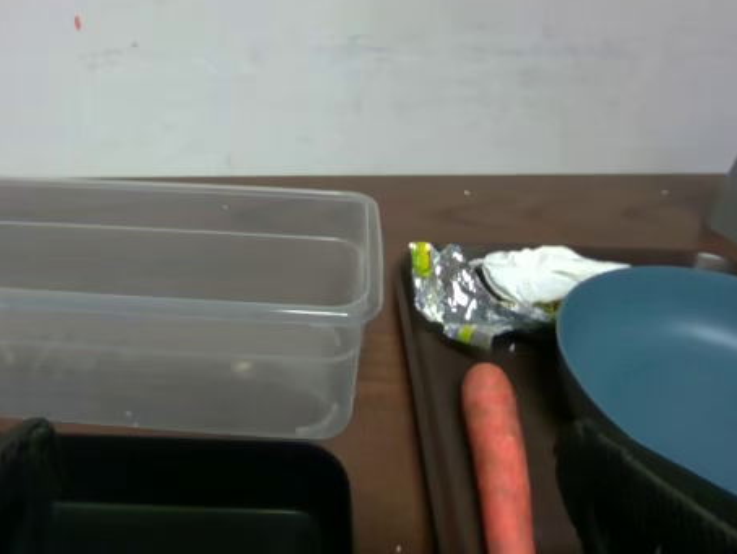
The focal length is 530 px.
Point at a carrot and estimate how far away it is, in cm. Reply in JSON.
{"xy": [491, 405], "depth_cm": 28.3}
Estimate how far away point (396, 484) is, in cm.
27.4
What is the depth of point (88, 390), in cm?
28.7
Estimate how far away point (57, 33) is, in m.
0.529
